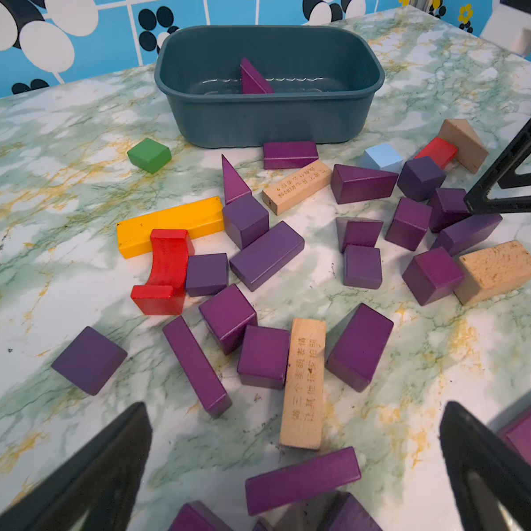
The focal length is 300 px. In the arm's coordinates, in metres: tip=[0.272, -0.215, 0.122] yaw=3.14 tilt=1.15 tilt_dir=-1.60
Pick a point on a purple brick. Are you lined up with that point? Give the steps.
Purple brick: pixel (302, 479)
Going straight down, the gripper lands at: (280, 458)
Error right in the picture ≈ 0.011 m
Error up in the picture ≈ -0.011 m
Picture right, in the arm's axes = (cos(yaw), sin(yaw)) = (cos(3.14), sin(3.14)) = (-1.000, 0.002)
Picture up, in the arm's axes = (-sin(yaw), cos(yaw)) = (-0.002, -1.000)
Move = error right × picture right + error up × picture up = 0.011 × (-1.000, 0.002) + (-0.011) × (-0.002, -1.000) = (-0.011, 0.011) m
New position = tip + move = (0.272, -0.215) + (-0.011, 0.011) = (0.261, -0.204) m
Length of the move = √((-0.011)² + 0.011²) = 0.016 m
Lined up (within 0.02 m)? 0.016 < 0.02, so yes
